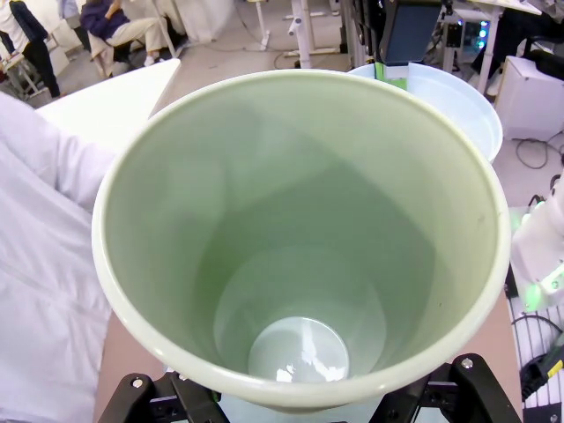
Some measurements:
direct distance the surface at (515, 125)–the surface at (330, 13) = 2.67 metres.
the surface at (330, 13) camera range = 3.21 metres.
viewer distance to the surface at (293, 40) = 2.93 metres.
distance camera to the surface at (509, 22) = 1.50 metres.
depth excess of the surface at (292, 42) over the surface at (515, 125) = 1.28 metres.
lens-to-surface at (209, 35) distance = 3.40 metres.
